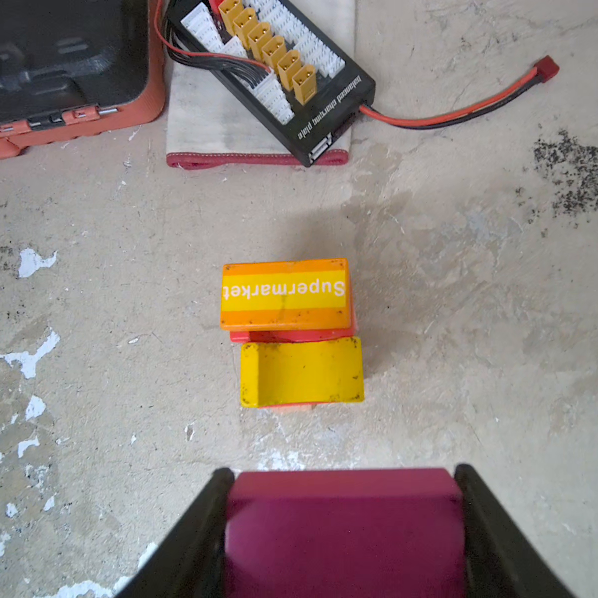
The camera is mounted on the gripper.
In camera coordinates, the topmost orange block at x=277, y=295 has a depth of 15.1 centimeters.
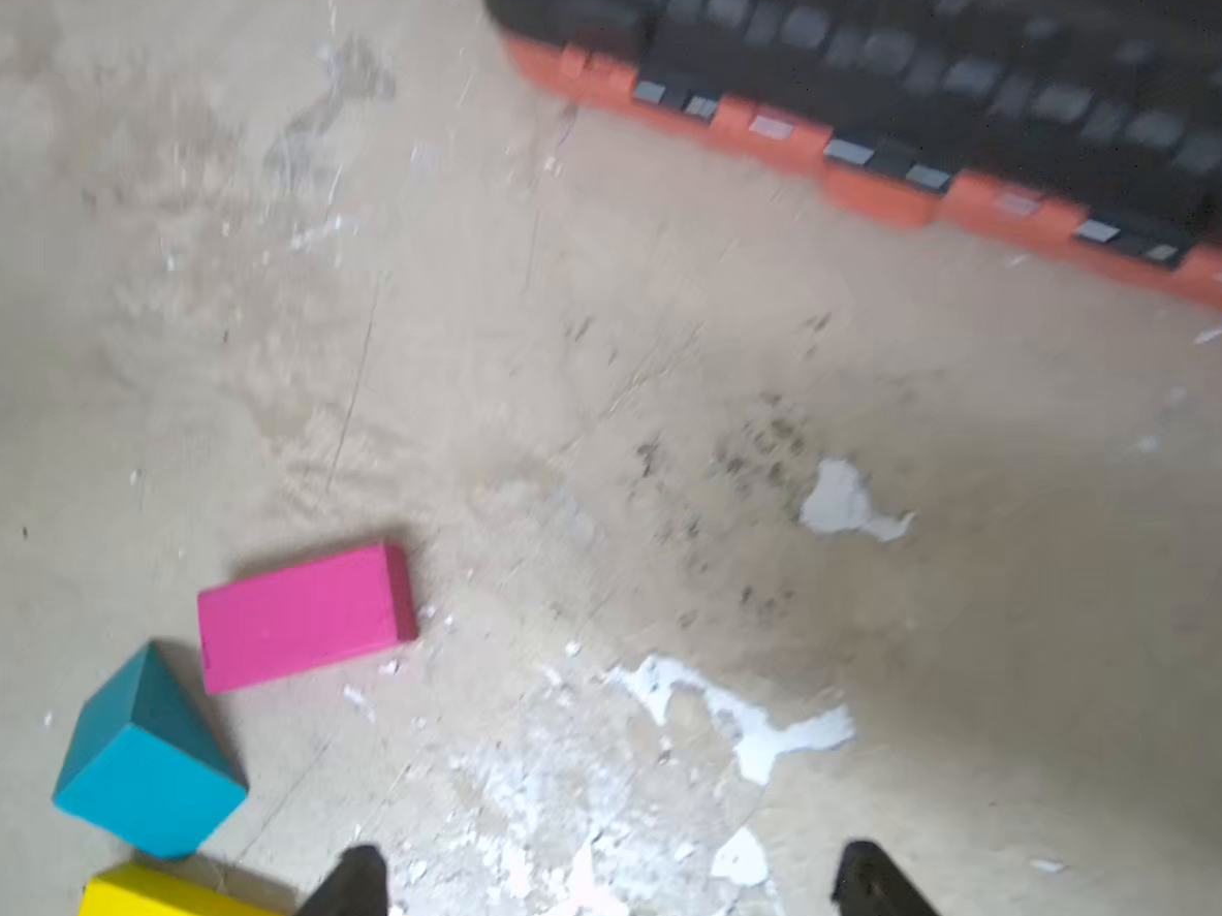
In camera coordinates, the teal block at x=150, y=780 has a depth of 19.9 centimeters.
